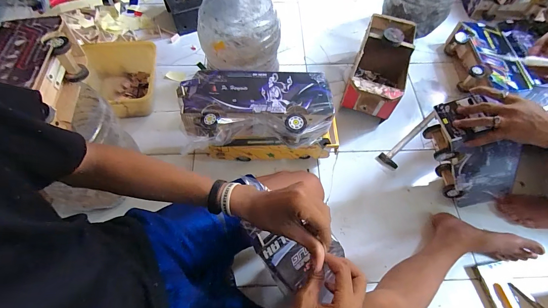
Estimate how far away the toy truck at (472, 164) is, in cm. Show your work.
Endpoints: (455, 100), (491, 200)
Actual size ~ 26.9 cm
Size in the image = sqrt((491 - 455)**2 + (200 - 100)**2) = 106 px
Focal length ~ 290 px
Distance from the camera = focal length * actual size / size in the image = 290 * 26.9 / 106 = 73.6 cm
